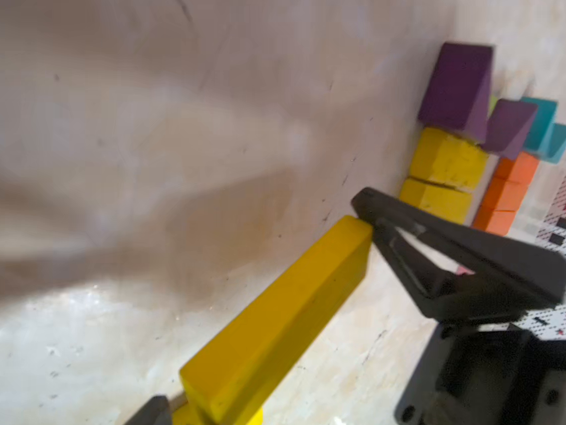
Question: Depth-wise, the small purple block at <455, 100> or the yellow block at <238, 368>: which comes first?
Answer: the yellow block

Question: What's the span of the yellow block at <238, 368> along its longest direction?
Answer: about 9.1 centimeters

